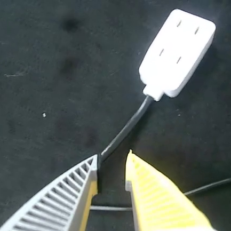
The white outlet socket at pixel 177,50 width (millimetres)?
32
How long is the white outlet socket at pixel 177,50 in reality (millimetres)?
57
